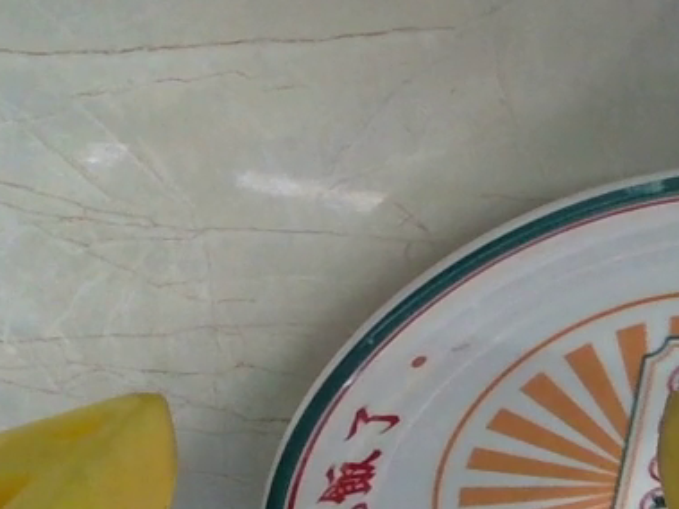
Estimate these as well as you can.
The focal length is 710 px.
[request] to reach the sunburst plate @ 636,448 the gripper should move how much each direction in its frame
[reply] right: 5.5 centimetres, down: 6.5 centimetres, forward: 5.5 centimetres
